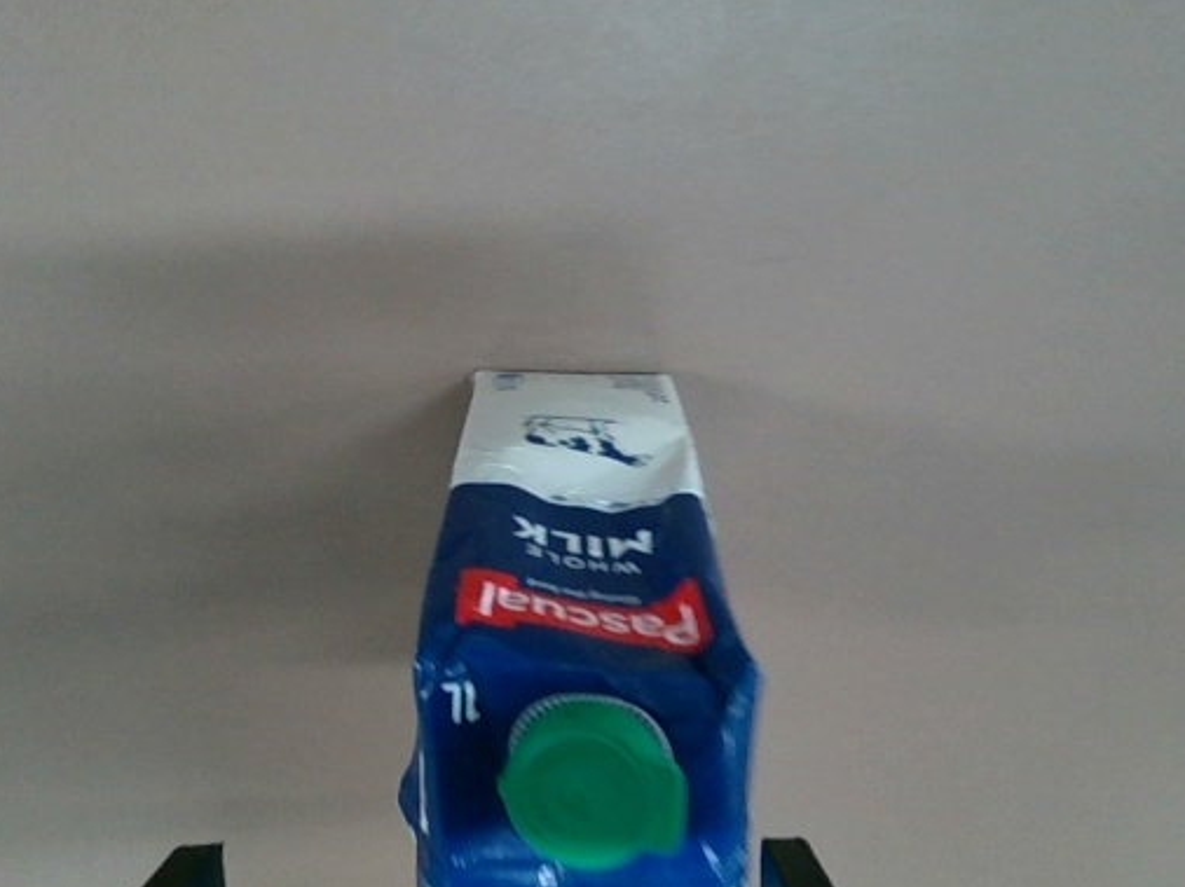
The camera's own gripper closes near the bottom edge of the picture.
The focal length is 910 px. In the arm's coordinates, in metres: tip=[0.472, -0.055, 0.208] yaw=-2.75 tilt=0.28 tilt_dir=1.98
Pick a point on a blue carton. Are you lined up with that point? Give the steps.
Blue carton: at (584, 722)
Where the gripper would land: (497, 803)
Gap right in the image: about 0.017 m
Gap up in the image: about 0.017 m
Image right, in the arm's axes = (cos(yaw), sin(yaw)) = (cos(-2.75), sin(-2.75)) = (-0.924, -0.382)
Image up, in the arm's axes = (-sin(yaw), cos(yaw)) = (0.382, -0.924)
Move = gap right * image right + gap up * image up = 0.017 * (-0.924, -0.382) + 0.017 * (0.382, -0.924) = (-0.009, -0.022) m
Target = tip + move = (0.472, -0.055) + (-0.009, -0.022) = (0.463, -0.077) m
Length of the move = sqrt((-0.009)^2 + (-0.022)^2) = 0.024 m
Lined up (within 0.02 m)? 0.024 >= 0.02, so no
